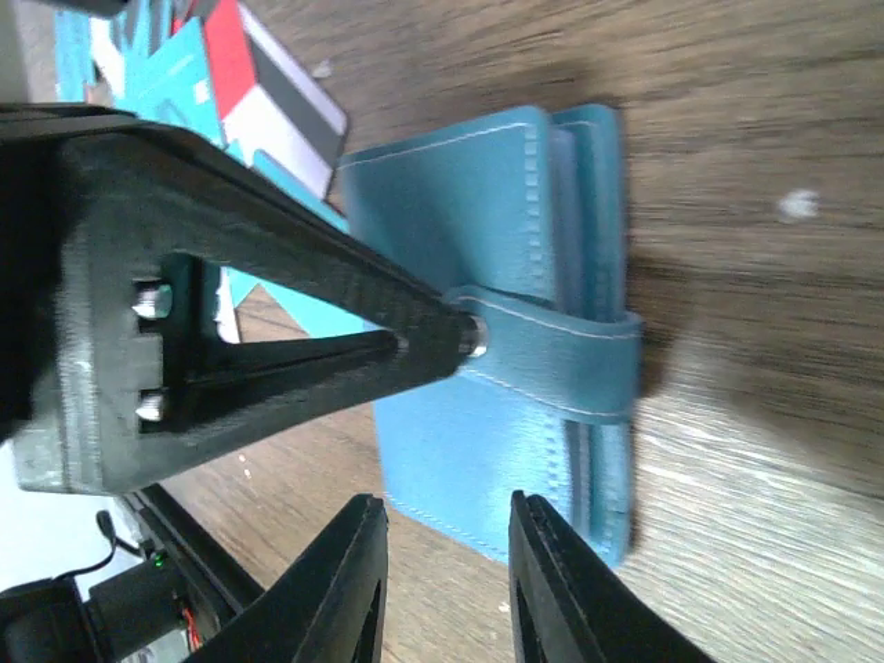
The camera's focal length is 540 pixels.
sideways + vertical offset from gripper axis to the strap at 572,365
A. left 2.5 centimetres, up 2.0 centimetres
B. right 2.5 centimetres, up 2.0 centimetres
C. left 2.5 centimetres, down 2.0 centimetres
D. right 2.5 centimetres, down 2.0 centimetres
B
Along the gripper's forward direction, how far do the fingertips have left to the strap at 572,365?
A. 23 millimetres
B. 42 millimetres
A
